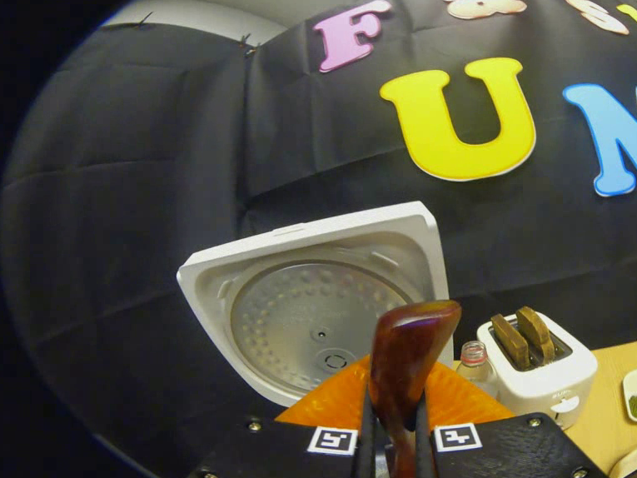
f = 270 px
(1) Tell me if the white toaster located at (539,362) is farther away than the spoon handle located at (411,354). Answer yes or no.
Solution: yes
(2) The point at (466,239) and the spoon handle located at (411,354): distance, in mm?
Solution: about 486 mm
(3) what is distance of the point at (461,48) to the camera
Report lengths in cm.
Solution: about 42.0 cm
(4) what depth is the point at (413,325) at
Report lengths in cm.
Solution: about 7.1 cm
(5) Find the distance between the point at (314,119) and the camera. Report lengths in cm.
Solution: about 69.0 cm
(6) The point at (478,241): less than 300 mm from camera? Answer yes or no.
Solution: no
